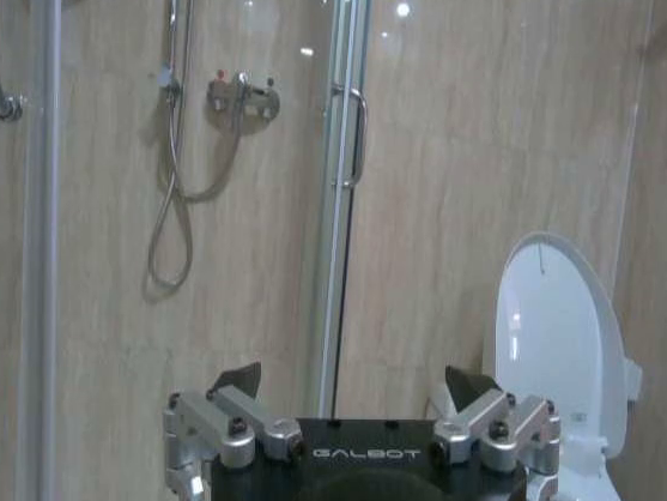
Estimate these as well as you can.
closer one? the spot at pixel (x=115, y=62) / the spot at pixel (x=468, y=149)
The spot at pixel (x=115, y=62), I think.
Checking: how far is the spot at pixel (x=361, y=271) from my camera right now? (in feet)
It's roughly 4.0ft from the lens.
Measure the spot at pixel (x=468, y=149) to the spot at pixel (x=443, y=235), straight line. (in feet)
approx 0.7ft
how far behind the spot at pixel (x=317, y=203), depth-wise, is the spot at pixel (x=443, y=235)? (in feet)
By about 1.1ft.
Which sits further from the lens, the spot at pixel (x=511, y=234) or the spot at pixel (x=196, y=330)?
Looks like the spot at pixel (x=511, y=234).
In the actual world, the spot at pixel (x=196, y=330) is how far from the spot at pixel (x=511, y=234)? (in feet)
The distance is about 3.4ft.
